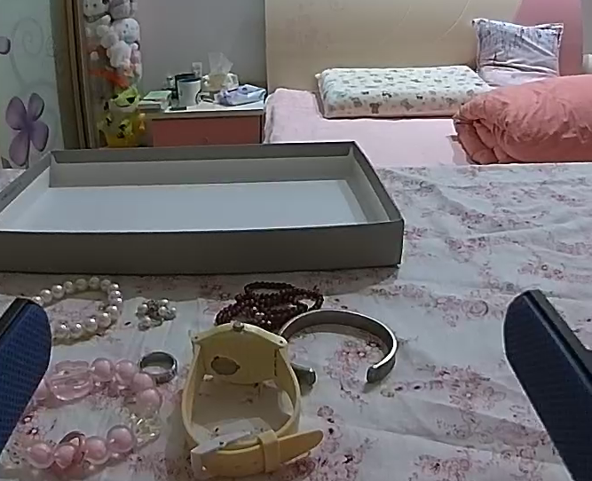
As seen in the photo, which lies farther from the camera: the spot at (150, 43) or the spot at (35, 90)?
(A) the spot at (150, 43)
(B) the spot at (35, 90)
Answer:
(A) the spot at (150, 43)
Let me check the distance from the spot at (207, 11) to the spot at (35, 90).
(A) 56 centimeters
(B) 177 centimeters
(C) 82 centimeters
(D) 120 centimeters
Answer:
(C) 82 centimeters
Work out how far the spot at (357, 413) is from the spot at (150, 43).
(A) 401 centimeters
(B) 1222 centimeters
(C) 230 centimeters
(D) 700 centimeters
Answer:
(C) 230 centimeters
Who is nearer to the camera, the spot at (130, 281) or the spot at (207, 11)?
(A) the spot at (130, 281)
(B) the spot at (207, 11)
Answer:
(A) the spot at (130, 281)
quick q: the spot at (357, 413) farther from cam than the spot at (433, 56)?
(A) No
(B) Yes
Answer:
(A) No
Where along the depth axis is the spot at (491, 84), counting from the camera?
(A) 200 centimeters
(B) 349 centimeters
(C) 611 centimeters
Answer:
(A) 200 centimeters
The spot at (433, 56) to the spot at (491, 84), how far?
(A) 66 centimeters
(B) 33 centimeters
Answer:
(B) 33 centimeters
